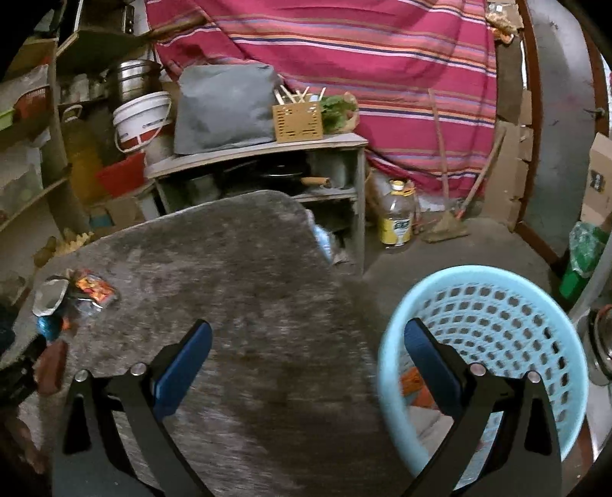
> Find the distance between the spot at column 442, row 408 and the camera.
6.1 centimetres
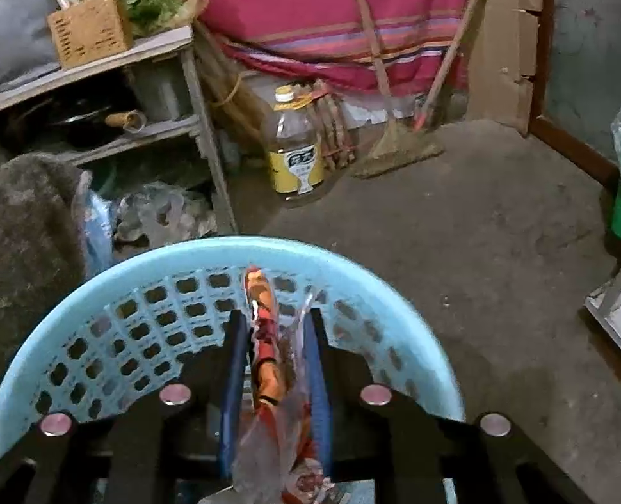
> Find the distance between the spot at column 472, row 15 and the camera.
114.6 centimetres
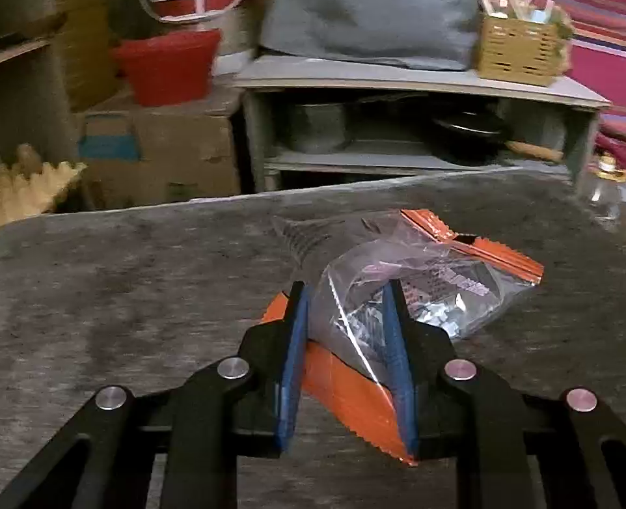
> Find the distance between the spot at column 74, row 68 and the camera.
63.7 centimetres
